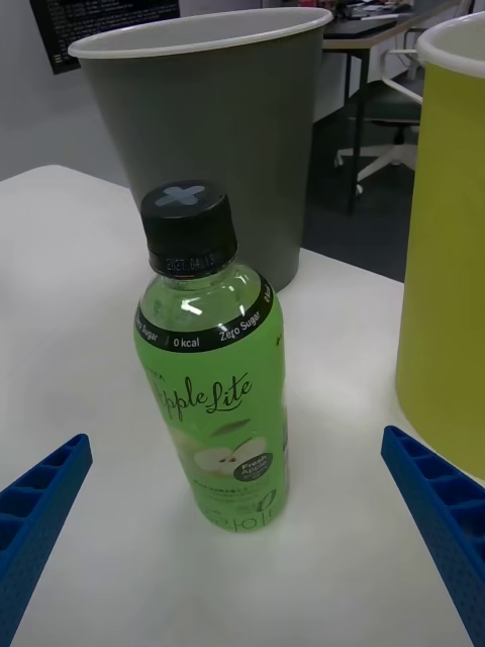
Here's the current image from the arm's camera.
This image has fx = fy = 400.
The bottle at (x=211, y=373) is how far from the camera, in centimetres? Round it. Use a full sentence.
The estimated depth of the bottle at (x=211, y=373) from the camera is 14 centimetres.
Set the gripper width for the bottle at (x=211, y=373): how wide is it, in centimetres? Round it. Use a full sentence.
Measured across, the bottle at (x=211, y=373) comes to 6 centimetres.
